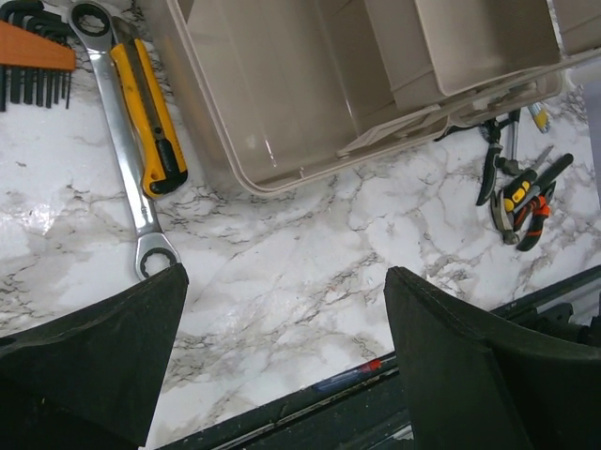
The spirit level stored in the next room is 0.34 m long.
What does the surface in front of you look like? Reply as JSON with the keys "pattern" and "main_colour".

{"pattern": "marble-like veins", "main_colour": "white"}

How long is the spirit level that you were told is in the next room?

The spirit level in the next room is 0.34 m long.

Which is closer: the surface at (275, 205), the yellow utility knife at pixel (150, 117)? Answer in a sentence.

Checking the surface at (275, 205) against the yellow utility knife at pixel (150, 117), the one with less depth is the yellow utility knife at pixel (150, 117).

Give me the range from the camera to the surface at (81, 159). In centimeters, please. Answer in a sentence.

Along the camera's viewing axis, the surface at (81, 159) is 28.4 cm out.

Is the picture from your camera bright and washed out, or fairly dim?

Fairly dim

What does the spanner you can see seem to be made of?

It seems to be made of shiny metal.

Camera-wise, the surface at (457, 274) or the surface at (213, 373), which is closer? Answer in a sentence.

Between the surface at (213, 373) and the surface at (457, 274), the nearer to the camera turns out to be the surface at (213, 373).

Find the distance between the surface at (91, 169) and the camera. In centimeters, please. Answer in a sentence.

The picture puts the surface at (91, 169) at a depth of 28.7 cm.

